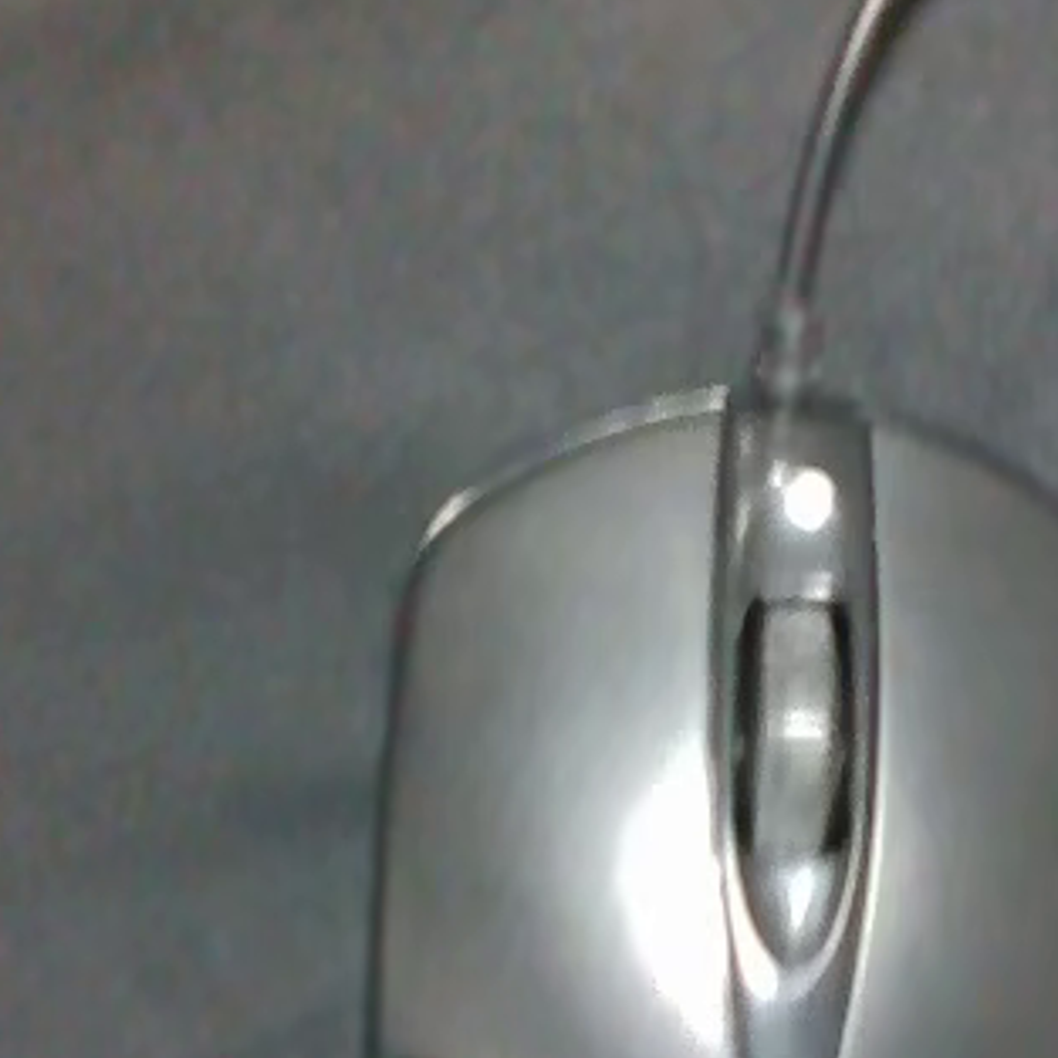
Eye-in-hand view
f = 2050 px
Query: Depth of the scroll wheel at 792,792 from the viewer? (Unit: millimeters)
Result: 140 mm.
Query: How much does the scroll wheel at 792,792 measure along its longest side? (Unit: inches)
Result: 1.0 in.
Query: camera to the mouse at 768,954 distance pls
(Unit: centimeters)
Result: 14.0 cm.
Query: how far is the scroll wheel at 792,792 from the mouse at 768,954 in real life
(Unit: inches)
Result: 0.4 in.
